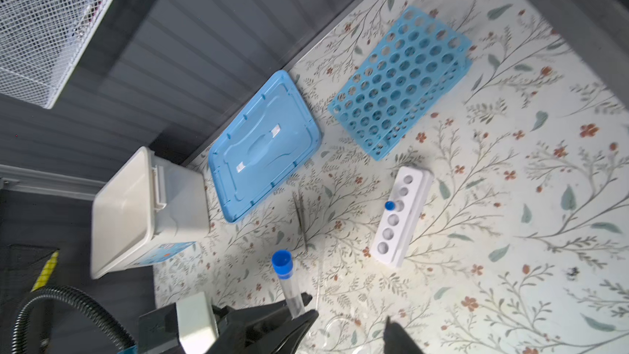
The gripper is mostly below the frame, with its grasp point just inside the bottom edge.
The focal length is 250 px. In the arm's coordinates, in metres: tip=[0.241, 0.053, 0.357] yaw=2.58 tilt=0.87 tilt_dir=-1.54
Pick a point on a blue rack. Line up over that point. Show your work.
Blue rack: pixel (418, 63)
Spot straight below the gripper: (435, 272)
Offset right in the picture ≈ 0.013 m (measured parallel to the ground, though from here the point appears left of the landing spot)
Offset up in the picture ≈ 0.302 m
Picture right, in the arm's axes = (cos(yaw), sin(yaw)) = (cos(2.58), sin(2.58)) = (-0.846, 0.533)
Picture up, in the arm's axes = (-sin(yaw), cos(yaw)) = (-0.533, -0.846)
Move = offset right × picture right + offset up × picture up = 0.013 × (-0.846, 0.533) + 0.302 × (-0.533, -0.846) = (-0.172, -0.249) m
Target = tip + move = (0.241, 0.053) + (-0.172, -0.249) = (0.069, -0.196) m
Length of the move = √((-0.172)² + (-0.249)²) = 0.303 m
Lined up already (within 0.02 m)? 0.303 ≥ 0.02, so no
